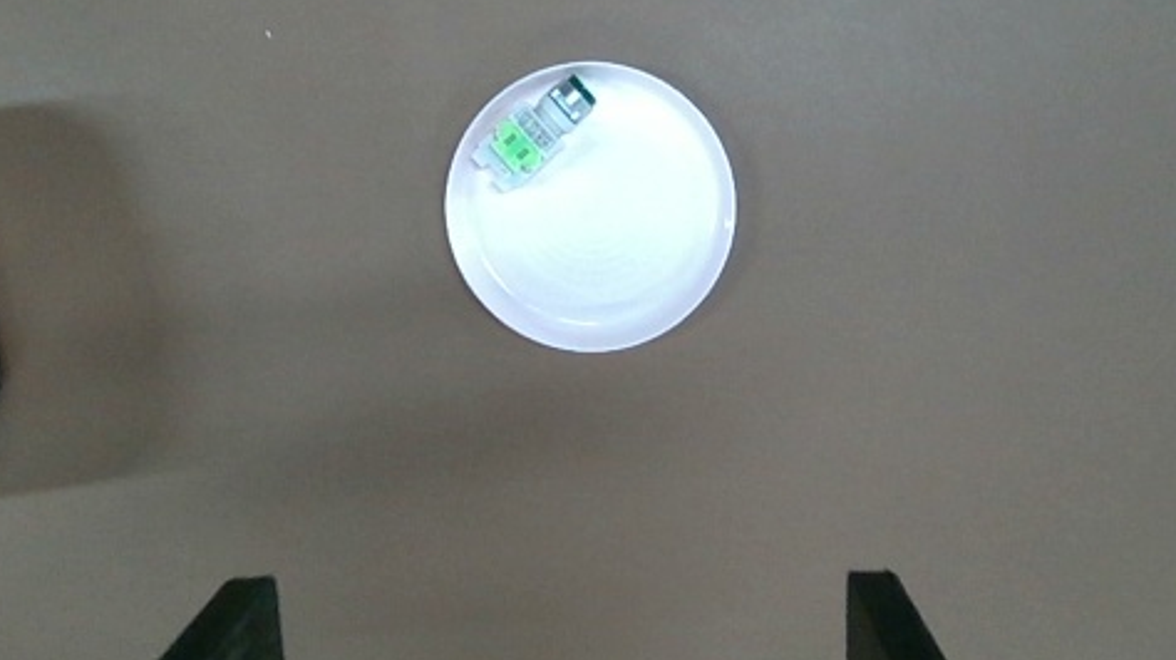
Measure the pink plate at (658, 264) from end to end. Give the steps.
Real span ≈ 18.6 cm
Edge pixels: (488, 310), (694, 104)
Apparent span = √((694 - 488)² + (310 - 104)²) = 291 px
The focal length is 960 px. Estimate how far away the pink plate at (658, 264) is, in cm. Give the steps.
Distance from the camera = focal length · real span / apparent span = 960 · 18.6 / 291 = 61.4 cm
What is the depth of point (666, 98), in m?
0.61
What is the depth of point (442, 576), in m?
0.66
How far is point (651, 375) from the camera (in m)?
0.64
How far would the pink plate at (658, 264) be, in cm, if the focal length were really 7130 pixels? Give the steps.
Distance from the camera = focal length · real span / apparent span = 7130 · 18.6 / 291 = 455.7 cm
